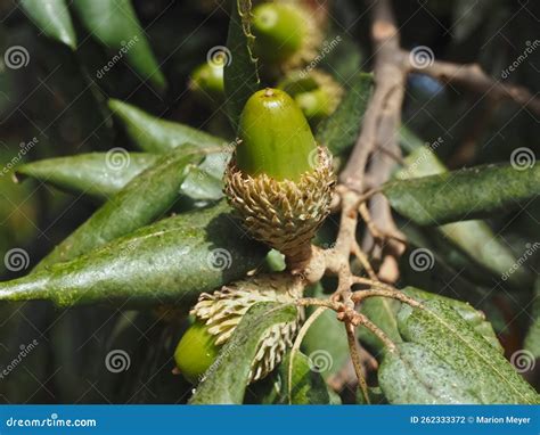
The breadth of the glossy green leaf seen at [128, 207] is about 16 mm.
A straight line from the acorn cap seen at [284, 205] to the glossy green leaf seen at [128, 207] would be 43 mm long.
The glossy green leaf seen at [128, 207] has a depth from the camera of 290 mm.
The true width of the acorn cap seen at [284, 205] is 18 mm.
Looking through the camera, the acorn cap seen at [284, 205] is about 262 mm away.
